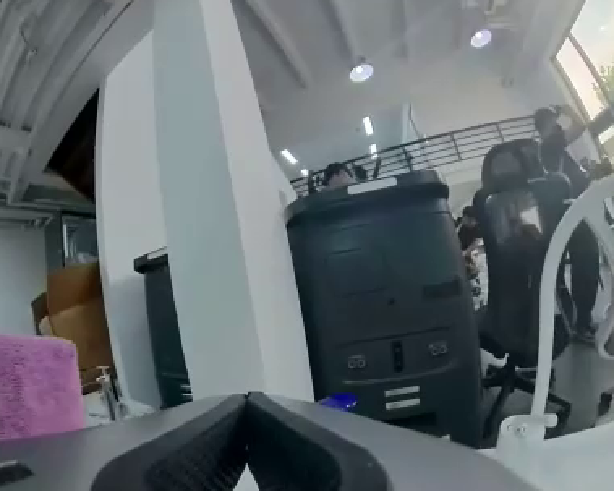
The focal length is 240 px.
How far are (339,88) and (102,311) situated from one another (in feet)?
20.078

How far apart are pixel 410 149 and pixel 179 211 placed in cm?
636.0

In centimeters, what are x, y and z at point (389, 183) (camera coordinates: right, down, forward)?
(21.4, -15.8, 64.2)

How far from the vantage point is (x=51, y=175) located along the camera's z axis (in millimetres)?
1688

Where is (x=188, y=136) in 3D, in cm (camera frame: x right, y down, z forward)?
(-25.4, -25.4, 49.6)

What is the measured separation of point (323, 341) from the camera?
0.669 meters

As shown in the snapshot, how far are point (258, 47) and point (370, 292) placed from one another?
5091mm

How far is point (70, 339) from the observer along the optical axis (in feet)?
2.671

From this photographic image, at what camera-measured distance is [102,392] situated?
0.468m

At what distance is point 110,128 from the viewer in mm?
1119

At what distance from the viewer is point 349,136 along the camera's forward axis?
5.976m

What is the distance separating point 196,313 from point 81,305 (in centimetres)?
106.0

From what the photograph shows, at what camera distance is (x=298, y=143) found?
19.027 ft

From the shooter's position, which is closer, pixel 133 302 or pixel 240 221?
pixel 240 221

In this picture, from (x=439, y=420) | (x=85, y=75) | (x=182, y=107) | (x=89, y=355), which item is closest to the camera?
(x=182, y=107)

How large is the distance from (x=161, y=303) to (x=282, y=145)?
5.498 meters

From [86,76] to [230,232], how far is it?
1.808 metres

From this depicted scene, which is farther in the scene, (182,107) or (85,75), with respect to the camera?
(85,75)

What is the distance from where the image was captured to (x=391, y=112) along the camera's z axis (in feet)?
18.818

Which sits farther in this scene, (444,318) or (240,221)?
(444,318)

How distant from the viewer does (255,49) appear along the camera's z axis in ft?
12.963

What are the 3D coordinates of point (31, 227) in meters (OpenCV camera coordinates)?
(-3.706, -0.396, 2.074)

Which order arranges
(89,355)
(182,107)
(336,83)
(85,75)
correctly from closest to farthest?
(182,107) → (89,355) → (85,75) → (336,83)
